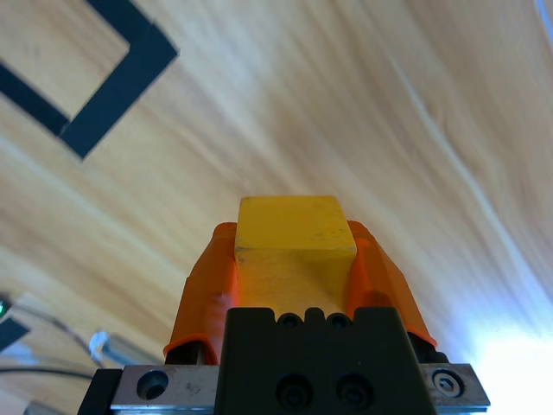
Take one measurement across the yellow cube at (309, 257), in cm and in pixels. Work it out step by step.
Physical size ~ 4.2 cm
Opposite edges: (235, 257), (354, 257)
Size in pixels = 354 - 235 = 119 px
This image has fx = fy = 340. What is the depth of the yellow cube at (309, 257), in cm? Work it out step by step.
Distance = focal length * physical size / size in pixels = 340 * 4.2 / 119 = 12.0 cm
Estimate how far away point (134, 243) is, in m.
0.263
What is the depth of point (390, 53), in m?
0.181
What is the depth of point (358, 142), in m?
0.210
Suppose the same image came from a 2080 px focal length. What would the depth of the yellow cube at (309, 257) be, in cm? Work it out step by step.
Distance = focal length * physical size / size in pixels = 2080 * 4.2 / 119 = 73.4 cm
